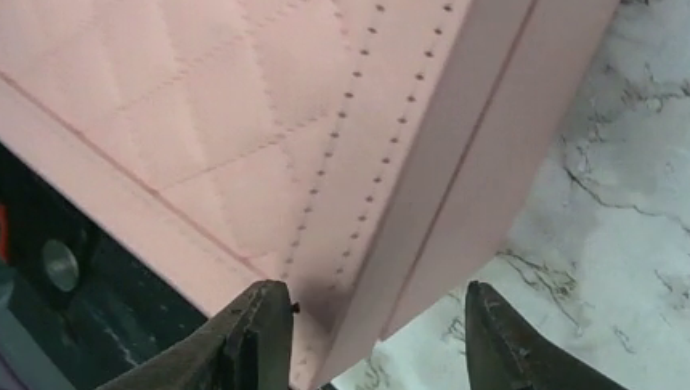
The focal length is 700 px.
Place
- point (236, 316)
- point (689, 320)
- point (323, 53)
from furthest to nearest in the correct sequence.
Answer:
point (689, 320), point (323, 53), point (236, 316)

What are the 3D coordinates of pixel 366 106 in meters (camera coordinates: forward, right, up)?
(0.139, 0.005, 0.018)

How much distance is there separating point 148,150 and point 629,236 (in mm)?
150

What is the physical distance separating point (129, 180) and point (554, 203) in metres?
0.136

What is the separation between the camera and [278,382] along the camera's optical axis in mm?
125

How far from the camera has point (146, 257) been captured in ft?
0.620

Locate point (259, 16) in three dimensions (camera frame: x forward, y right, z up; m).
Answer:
(0.151, -0.018, 0.038)

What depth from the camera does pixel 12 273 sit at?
1.458 feet

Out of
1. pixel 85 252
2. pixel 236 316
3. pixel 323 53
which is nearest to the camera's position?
pixel 236 316

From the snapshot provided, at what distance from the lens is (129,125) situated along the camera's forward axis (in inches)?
7.24

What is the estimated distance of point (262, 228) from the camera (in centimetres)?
16.3

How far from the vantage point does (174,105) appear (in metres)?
0.172

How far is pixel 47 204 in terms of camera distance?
40.4 cm

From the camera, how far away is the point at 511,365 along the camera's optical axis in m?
0.092

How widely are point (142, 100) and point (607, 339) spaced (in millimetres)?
168

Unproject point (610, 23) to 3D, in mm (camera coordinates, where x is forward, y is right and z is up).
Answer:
(210, 82, 53)

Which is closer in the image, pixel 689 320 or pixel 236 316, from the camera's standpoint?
pixel 236 316

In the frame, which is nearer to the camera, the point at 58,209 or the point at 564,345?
the point at 564,345

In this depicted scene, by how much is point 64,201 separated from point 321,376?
0.902ft

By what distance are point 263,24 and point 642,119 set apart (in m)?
0.126

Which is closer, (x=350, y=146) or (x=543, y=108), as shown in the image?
(x=350, y=146)

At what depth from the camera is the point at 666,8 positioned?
7.86 inches

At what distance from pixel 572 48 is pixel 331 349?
10.3cm
